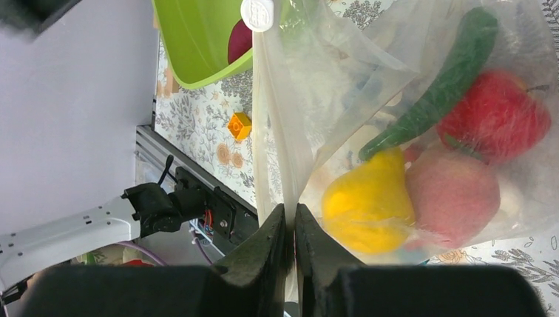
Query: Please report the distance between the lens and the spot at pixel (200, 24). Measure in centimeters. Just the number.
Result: 55.9
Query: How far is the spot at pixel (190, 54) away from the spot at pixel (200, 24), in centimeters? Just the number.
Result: 6.1
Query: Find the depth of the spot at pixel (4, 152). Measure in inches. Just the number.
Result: 25.7
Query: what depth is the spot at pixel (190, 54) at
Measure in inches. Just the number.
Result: 21.2
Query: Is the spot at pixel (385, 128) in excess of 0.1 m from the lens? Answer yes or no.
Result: Yes
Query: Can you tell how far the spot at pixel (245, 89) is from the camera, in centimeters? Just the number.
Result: 52.4
